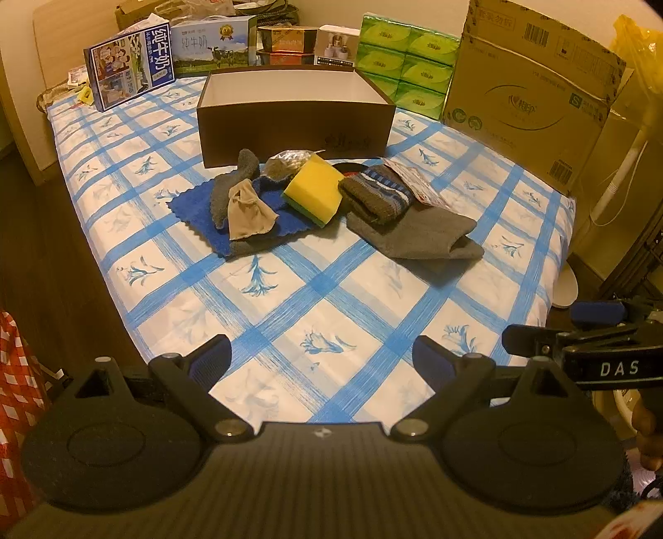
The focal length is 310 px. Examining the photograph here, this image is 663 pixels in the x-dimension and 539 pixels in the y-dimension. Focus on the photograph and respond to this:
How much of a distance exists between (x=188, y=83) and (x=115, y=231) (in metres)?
0.684

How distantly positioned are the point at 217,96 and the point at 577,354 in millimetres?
763

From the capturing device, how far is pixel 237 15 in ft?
3.653

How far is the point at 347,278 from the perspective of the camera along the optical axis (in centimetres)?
38.6

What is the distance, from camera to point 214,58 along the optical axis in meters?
0.817

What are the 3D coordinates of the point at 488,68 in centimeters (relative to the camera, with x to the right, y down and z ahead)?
(40.0, -47.0, 55.6)

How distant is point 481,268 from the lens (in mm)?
418

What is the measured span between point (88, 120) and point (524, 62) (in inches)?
46.21

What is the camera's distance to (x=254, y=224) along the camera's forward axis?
1.228ft

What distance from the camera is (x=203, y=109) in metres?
0.420

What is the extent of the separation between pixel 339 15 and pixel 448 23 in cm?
57.8

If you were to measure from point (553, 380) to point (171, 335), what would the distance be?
1.126ft

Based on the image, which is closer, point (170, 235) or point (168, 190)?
point (170, 235)

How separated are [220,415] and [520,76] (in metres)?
0.806

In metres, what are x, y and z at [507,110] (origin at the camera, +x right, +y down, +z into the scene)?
(0.451, -0.371, 0.589)

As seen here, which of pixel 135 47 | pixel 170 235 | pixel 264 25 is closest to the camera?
pixel 170 235

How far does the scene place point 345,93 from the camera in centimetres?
68.0

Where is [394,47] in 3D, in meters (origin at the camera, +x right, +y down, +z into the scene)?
(0.190, -0.567, 0.655)

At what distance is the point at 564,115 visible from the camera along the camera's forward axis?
0.484m

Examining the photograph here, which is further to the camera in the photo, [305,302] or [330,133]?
[330,133]

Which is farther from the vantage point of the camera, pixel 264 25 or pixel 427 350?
pixel 264 25

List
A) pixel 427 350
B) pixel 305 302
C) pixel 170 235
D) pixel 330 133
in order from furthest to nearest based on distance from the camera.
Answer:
pixel 330 133 → pixel 170 235 → pixel 305 302 → pixel 427 350

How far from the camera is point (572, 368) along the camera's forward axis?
10.7 centimetres
